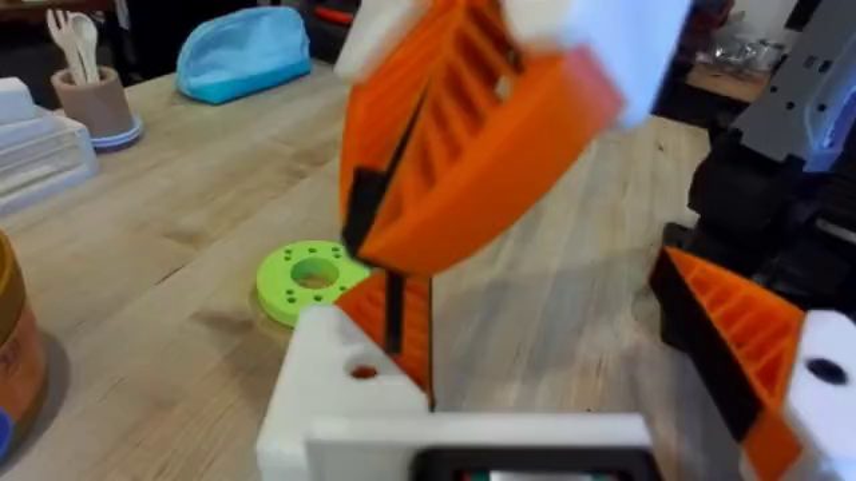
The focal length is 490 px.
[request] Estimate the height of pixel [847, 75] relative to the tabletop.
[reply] It's 0.213 meters up.
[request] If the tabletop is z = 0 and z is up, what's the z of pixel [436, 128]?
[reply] It's 0.242 meters up.
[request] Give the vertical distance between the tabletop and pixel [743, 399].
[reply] It's 0.207 meters up.
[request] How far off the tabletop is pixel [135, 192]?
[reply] Its height is 0.000 meters.
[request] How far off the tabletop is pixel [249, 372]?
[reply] Its height is 0.000 meters.
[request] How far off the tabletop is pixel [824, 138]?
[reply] It's 0.170 meters up.
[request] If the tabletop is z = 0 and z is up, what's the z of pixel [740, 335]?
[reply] It's 0.212 meters up.
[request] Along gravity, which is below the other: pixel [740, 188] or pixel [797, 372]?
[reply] Pixel [740, 188] is lower.
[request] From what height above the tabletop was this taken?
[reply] The camera is at 0.282 meters.
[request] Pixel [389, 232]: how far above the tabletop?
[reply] It's 0.223 meters up.
